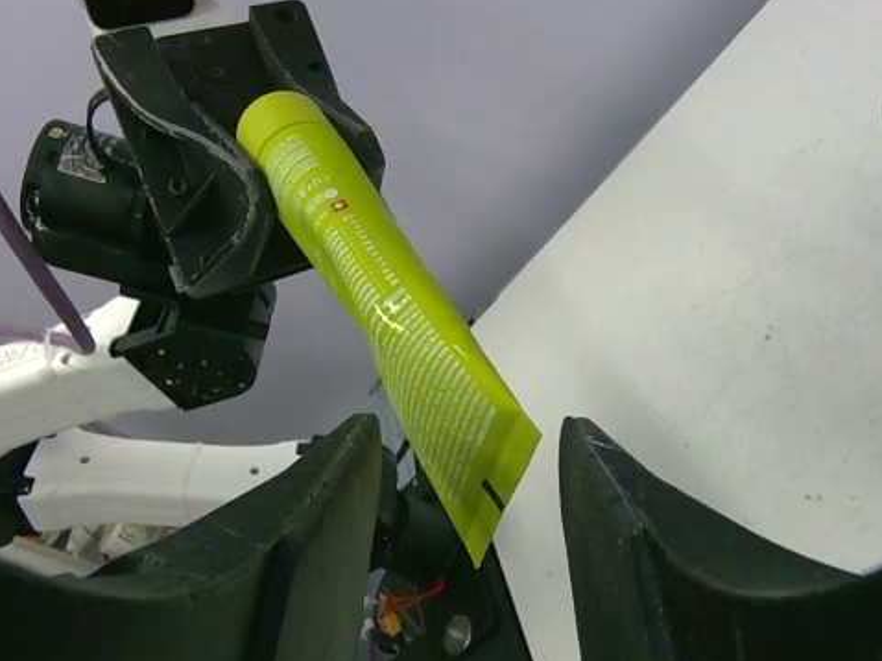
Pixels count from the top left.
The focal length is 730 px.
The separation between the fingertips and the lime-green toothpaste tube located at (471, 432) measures 1 centimetre.
